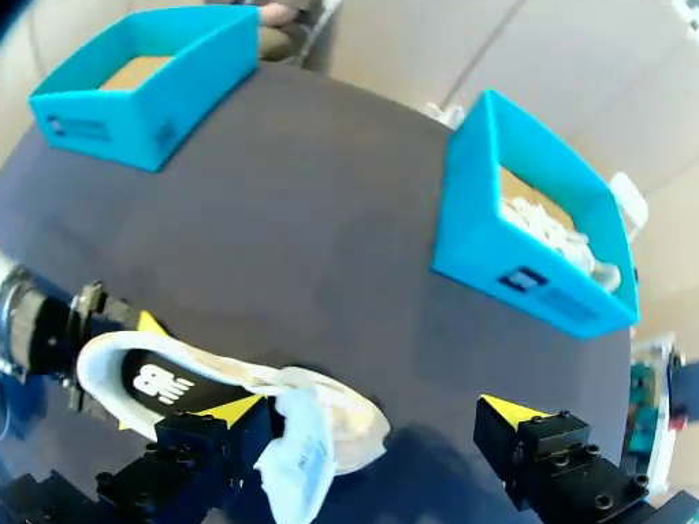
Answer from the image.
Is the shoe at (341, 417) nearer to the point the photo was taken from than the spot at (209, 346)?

yes

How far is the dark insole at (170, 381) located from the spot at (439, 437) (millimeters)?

307 millimeters

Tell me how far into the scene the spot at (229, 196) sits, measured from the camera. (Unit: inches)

13.5 inches

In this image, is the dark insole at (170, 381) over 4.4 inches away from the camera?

yes

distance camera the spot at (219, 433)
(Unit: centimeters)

6.6 centimeters

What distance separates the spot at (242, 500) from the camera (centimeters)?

21.2 centimeters

